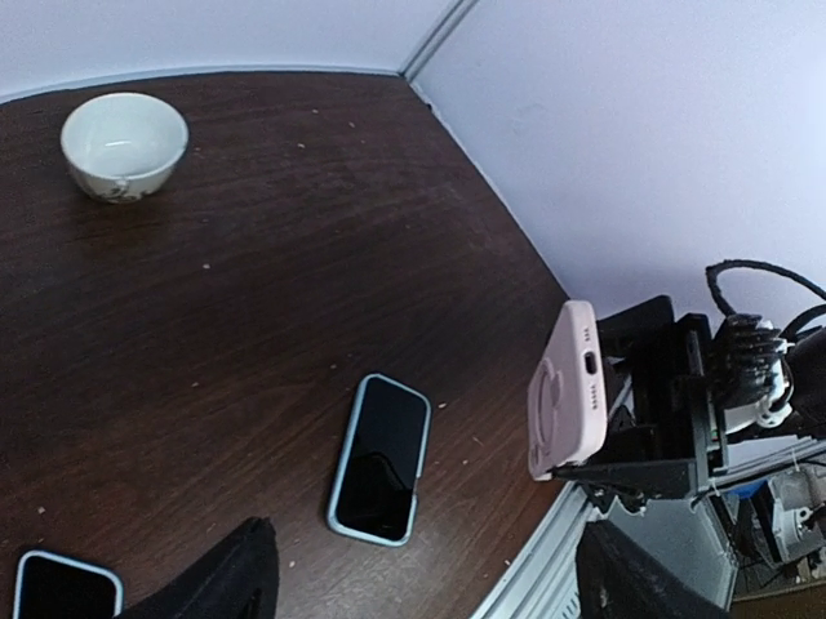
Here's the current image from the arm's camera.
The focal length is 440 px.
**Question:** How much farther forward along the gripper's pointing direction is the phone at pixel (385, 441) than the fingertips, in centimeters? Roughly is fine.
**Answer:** 24 centimeters

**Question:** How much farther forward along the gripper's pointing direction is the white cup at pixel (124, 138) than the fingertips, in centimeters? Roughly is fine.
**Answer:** 30 centimeters

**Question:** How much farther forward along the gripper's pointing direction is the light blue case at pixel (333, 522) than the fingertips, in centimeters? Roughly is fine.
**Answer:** 16 centimeters

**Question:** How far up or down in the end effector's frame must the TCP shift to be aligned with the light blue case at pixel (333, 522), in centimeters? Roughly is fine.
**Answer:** 19 centimeters down

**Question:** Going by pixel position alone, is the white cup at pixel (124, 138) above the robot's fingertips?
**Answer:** Yes

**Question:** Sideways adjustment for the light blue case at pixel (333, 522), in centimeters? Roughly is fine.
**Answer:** 8 centimeters left

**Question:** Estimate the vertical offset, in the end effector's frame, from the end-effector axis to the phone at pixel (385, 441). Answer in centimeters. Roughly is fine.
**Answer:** 17 centimeters down

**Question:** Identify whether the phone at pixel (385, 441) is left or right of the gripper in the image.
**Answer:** Left

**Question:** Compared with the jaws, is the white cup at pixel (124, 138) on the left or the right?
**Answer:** Left

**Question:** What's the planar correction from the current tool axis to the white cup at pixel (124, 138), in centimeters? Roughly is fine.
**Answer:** 29 centimeters left and 11 centimeters up

